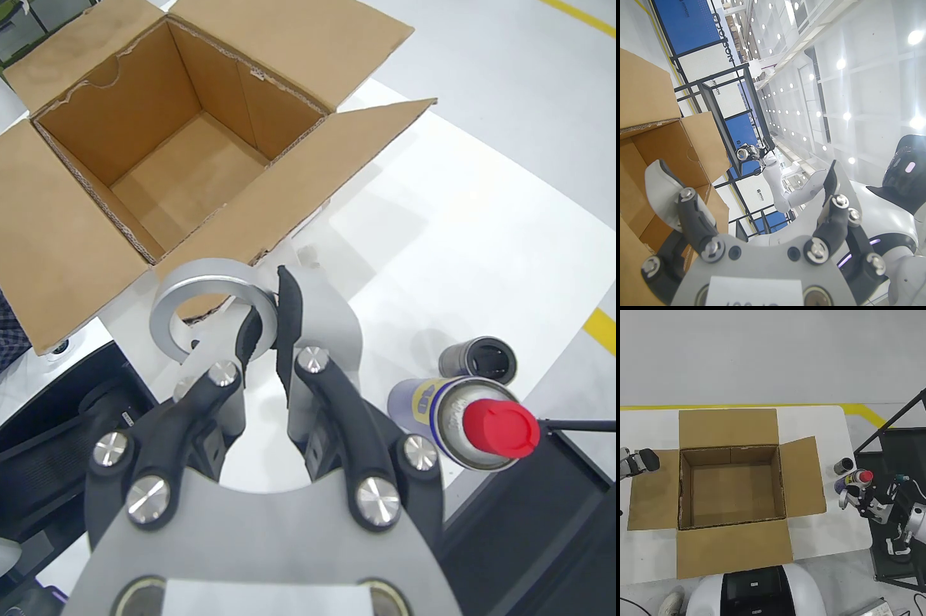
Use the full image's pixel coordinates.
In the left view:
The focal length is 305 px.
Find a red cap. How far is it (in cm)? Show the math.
Location: (469, 423)
Opposite edges: (493, 454), (508, 400)
Size in the image = √((508 − 493)² + (454 − 400)²) = 56 px
Physical size ≈ 3.2 cm
Distance = focal length × physical size ÷ size in the image = 305 × 3.2 ÷ 56 = 17.4 cm
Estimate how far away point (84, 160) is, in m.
0.448
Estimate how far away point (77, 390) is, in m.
0.747
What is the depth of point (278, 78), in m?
0.320
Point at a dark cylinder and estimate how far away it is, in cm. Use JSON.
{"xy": [479, 357], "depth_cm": 30.7}
